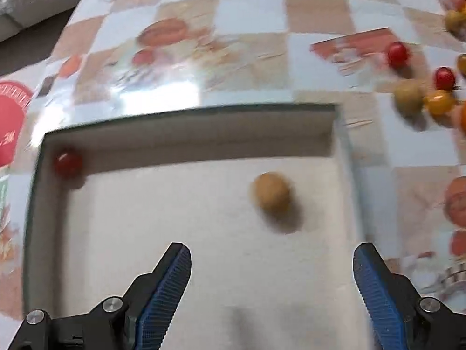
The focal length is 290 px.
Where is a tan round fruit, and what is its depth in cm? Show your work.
Position in the image: (272, 191)
Edges: (256, 202), (289, 183)
Size in the image = √((289 − 256)² + (202 − 183)²) = 38 px
True size ≈ 2.2 cm
Distance from the camera = focal length × true size / size in the image = 290 × 2.2 / 38 = 16.8 cm
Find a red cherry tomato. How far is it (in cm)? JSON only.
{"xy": [397, 52], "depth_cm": 20.9}
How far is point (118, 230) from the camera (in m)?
0.169
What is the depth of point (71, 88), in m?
0.213
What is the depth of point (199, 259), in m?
0.164
